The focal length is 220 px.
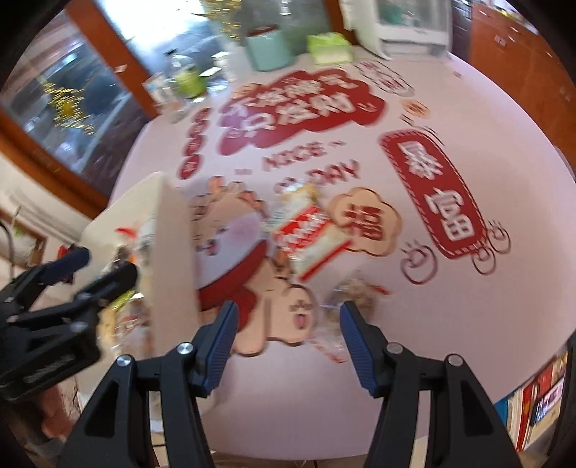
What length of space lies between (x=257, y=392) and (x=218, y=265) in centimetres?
15.9

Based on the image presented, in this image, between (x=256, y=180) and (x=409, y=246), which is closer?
(x=409, y=246)

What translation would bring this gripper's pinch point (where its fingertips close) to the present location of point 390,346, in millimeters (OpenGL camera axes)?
(37, -1, 58)

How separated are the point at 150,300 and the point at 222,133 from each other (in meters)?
0.342

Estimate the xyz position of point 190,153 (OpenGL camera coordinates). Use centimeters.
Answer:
(-19.5, 18.7, -37.9)

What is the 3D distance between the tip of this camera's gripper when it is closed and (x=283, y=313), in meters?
0.098

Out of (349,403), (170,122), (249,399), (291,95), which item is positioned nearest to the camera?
(349,403)

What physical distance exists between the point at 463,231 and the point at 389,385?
9.04 inches

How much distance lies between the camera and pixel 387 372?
62mm

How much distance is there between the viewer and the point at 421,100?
28.4 centimetres

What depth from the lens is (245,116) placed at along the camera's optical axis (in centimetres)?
37.8

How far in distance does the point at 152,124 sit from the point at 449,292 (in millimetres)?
850

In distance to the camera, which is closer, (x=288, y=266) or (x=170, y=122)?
(x=288, y=266)

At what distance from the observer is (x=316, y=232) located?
223mm

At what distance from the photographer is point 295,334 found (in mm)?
211

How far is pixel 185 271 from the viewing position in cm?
24.1

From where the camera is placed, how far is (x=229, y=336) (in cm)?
9.5

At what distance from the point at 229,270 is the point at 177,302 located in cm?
7.6

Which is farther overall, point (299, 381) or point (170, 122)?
point (170, 122)

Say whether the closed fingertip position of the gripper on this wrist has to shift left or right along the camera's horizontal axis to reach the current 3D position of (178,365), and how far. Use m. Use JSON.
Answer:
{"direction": "left", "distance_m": 0.041}

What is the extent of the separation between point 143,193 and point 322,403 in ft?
1.152

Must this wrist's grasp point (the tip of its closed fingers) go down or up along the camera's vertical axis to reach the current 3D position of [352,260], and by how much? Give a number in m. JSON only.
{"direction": "up", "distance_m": 0.023}

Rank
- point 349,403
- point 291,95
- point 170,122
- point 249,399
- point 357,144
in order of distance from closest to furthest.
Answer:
point 349,403
point 249,399
point 357,144
point 291,95
point 170,122

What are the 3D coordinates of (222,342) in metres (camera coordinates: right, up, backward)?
(-0.029, -0.041, -0.086)

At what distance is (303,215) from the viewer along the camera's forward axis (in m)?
0.228

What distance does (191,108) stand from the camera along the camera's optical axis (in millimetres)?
482

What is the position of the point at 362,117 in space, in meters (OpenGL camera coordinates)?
(0.119, 0.211, -0.297)
